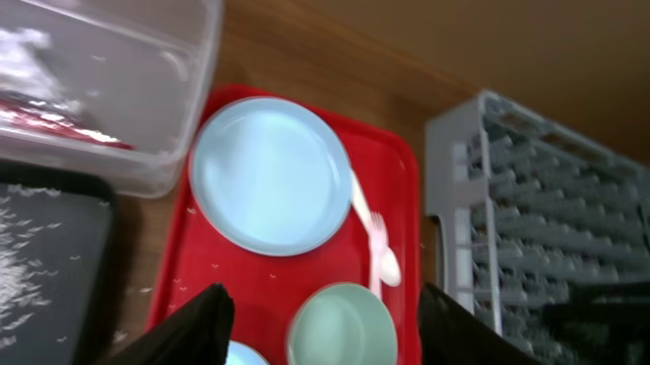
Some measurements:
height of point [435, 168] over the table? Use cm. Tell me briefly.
It's 2.1 cm up.

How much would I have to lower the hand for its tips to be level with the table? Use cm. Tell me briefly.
The tips are 26.8 cm up.

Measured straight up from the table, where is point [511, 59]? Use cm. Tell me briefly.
It's 7.7 cm up.

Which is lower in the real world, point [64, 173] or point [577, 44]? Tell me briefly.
It's point [64, 173].

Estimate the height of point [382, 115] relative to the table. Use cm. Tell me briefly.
Its height is 0.0 cm.

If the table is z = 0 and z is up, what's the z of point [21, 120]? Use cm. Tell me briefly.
It's 4.0 cm up.

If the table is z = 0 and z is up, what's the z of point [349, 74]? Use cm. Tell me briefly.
Its height is 0.0 cm.

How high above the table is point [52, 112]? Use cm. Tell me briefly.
Its height is 4.2 cm.

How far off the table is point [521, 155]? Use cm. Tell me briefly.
It's 4.6 cm up.

